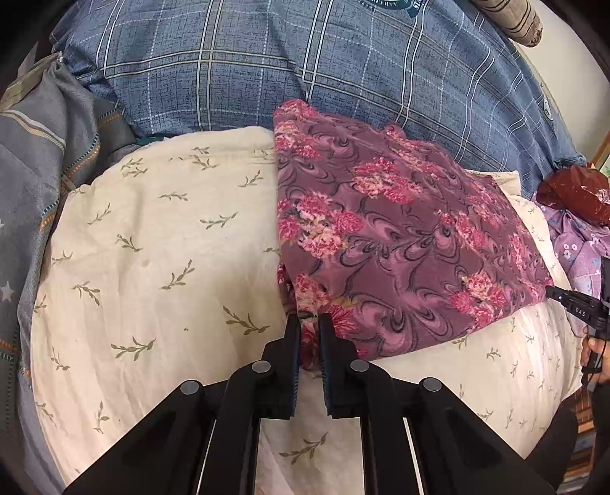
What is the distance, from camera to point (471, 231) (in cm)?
17.8

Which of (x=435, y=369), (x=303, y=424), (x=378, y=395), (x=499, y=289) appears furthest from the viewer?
(x=499, y=289)

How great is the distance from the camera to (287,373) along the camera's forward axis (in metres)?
0.074

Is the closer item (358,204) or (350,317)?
(350,317)

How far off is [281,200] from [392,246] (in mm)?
77

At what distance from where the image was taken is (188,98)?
22.4 centimetres

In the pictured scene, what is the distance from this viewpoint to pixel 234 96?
0.242m

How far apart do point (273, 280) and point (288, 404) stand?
0.224 ft

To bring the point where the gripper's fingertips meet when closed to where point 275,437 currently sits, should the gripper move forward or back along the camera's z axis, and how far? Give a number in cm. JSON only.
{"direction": "back", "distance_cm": 5.3}

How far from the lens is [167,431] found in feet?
0.143

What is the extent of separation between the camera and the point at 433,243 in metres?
0.153

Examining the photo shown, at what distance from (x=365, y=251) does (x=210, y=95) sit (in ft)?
0.896

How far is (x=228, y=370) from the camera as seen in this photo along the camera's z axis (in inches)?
3.48

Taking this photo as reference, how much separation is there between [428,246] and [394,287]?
1.90 inches

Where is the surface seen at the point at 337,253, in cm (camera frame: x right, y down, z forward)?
(1.7, -0.2, 13.3)

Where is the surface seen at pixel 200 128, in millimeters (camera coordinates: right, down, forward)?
(-144, -172, 262)

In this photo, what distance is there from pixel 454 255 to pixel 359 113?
9.91 inches

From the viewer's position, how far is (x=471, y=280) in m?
0.152

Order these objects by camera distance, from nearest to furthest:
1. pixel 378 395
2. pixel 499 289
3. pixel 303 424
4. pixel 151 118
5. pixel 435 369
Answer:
pixel 378 395
pixel 303 424
pixel 435 369
pixel 499 289
pixel 151 118

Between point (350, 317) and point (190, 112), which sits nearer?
point (350, 317)

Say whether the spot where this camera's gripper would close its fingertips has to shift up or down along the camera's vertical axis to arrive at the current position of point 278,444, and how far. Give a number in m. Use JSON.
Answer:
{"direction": "down", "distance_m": 0.045}

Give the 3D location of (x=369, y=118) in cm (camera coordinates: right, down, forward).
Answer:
(9.3, -20.5, 30.1)

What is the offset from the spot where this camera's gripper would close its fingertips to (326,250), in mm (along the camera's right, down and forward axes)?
(11, -38, 2)

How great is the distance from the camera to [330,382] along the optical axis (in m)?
0.072

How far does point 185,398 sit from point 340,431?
71 mm

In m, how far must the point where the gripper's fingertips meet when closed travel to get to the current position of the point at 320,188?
0.092

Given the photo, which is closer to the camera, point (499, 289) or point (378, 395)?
point (378, 395)
